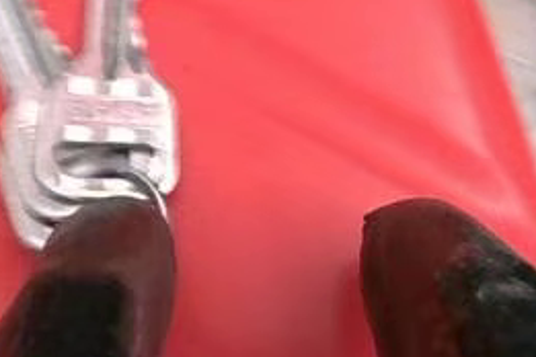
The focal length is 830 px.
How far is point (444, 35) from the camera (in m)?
0.130
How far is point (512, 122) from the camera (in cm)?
12.8
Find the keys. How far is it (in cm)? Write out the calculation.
Pixel: (77, 117)
Opposite edges: (5, 104), (153, 71)
Apparent size = sqrt((153 - 5)^2 + (104 - 71)^2) = 152 px
True size: about 2.3 cm
Distance from the camera = focal length * true size / apparent size = 830 * 2.3 / 152 = 12.6 cm
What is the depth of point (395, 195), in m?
0.121
